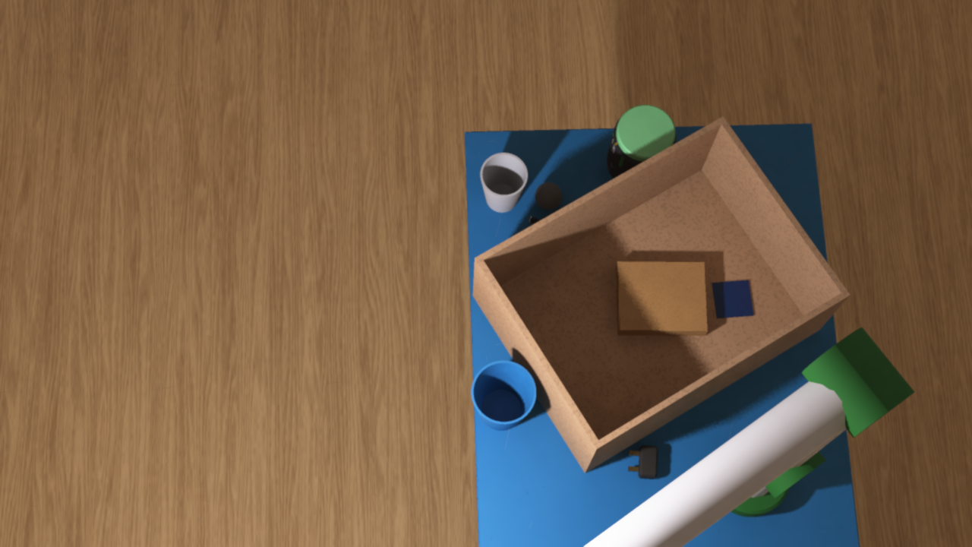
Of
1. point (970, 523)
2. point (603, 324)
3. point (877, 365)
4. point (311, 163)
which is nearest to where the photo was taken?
point (877, 365)

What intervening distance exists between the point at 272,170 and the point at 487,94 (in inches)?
18.01

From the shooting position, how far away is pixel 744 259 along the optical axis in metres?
2.135

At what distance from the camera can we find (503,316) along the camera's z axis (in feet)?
6.489

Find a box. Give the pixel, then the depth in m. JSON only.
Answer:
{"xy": [661, 298], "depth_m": 2.085}

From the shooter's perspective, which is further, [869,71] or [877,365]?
[869,71]

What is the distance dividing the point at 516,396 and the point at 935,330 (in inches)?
44.57

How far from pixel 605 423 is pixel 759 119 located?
1.116 m

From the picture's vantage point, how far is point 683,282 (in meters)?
2.093

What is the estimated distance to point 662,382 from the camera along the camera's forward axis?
6.810 ft

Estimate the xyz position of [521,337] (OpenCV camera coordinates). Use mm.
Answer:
(47, 85, 1944)

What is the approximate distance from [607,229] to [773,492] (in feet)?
1.628

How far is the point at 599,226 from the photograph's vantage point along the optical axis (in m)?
2.131

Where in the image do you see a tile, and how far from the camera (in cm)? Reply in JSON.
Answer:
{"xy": [732, 298], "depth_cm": 211.4}

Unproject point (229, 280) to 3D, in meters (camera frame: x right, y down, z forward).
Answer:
(-0.494, 0.014, 2.834)

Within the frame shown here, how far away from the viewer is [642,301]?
6.836 ft

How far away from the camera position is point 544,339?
209.1cm

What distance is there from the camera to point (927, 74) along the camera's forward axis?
118.27 inches

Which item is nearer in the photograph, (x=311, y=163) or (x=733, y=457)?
(x=733, y=457)
